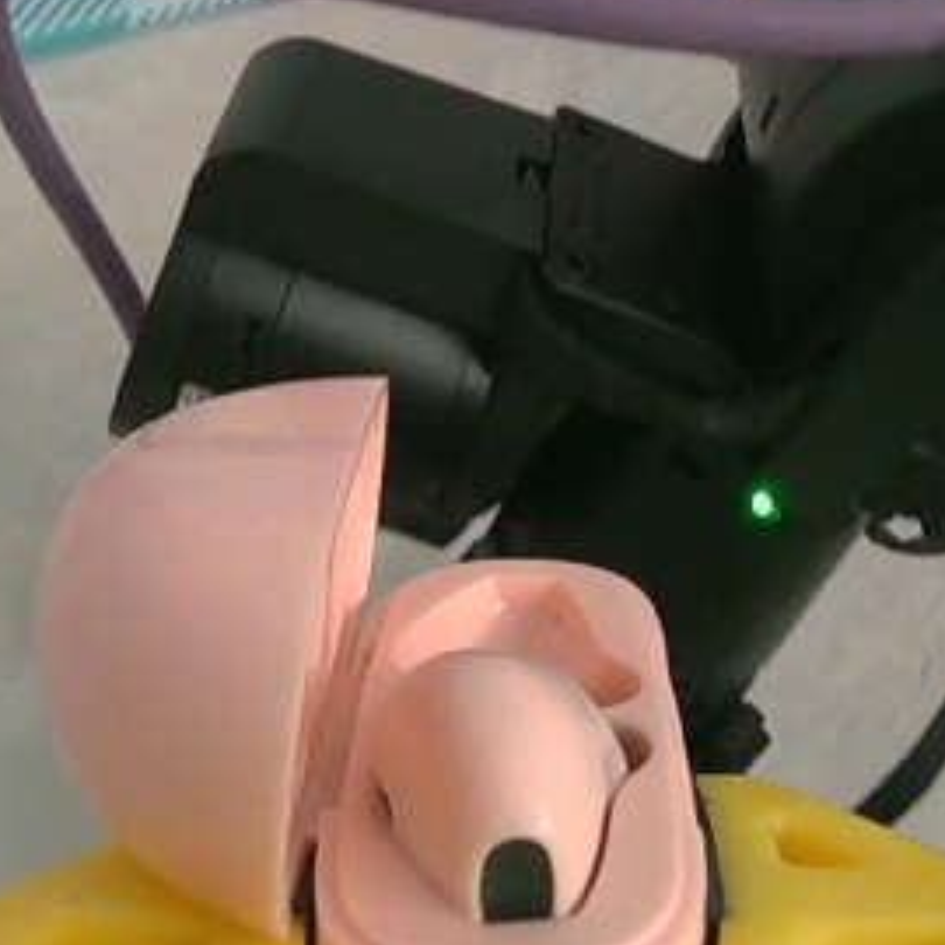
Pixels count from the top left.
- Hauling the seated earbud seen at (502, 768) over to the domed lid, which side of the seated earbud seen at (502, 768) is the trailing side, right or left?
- right
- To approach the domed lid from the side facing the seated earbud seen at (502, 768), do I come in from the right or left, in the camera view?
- right
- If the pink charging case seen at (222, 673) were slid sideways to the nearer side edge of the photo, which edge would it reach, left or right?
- left
